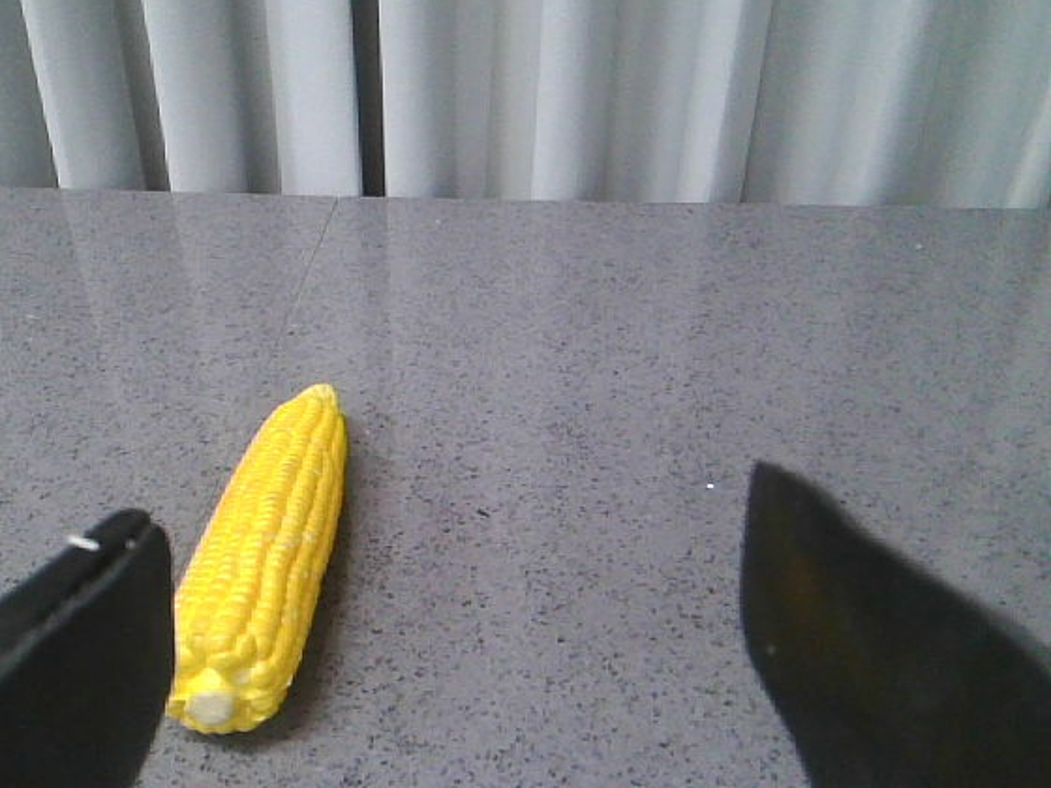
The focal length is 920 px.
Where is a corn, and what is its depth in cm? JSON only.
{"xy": [252, 580], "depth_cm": 31.1}
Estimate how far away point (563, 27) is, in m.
0.662
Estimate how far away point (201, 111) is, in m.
0.715
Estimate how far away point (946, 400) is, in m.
0.486
